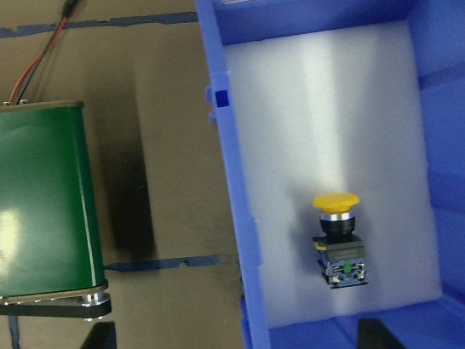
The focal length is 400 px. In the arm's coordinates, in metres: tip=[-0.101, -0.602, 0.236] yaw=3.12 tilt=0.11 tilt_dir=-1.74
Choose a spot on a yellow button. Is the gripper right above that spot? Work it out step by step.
Yellow button: at (333, 203)
Where the gripper would land: (215, 242)
Error right in the picture ≈ 0.102 m
Error up in the picture ≈ 0.039 m
Picture right, in the arm's axes = (cos(yaw), sin(yaw)) = (cos(3.12), sin(3.12)) = (-1.000, 0.022)
Picture up, in the arm's axes = (-sin(yaw), cos(yaw)) = (-0.022, -1.000)
Move = error right * picture right + error up * picture up = 0.102 * (-1.000, 0.022) + 0.039 * (-0.022, -1.000) = (-0.103, -0.037) m
Target = tip + move = (-0.101, -0.602) + (-0.103, -0.037) = (-0.204, -0.639) m
Length of the move = sqrt((-0.103)^2 + (-0.037)^2) = 0.109 m
Lined up (within 0.02 m)? 0.109 >= 0.02, so no
